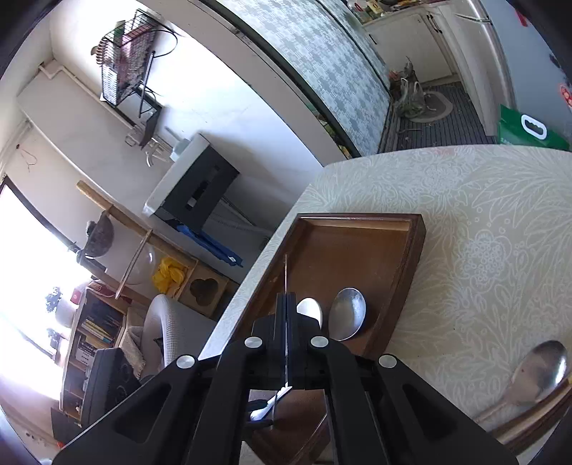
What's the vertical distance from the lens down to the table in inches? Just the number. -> 7.7
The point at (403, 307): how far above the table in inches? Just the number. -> 0.0
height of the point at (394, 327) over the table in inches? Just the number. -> 0.0
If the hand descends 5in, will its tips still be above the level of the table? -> nope
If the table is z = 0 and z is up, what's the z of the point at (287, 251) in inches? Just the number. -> 0.7
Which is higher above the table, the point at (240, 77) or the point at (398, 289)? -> point at (240, 77)
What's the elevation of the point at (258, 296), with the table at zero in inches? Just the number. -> 0.9
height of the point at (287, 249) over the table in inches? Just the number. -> 0.8
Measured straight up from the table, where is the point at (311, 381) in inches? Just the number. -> 5.0
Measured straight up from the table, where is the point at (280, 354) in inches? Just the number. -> 5.2
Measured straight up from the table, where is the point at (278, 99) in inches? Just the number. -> 5.0
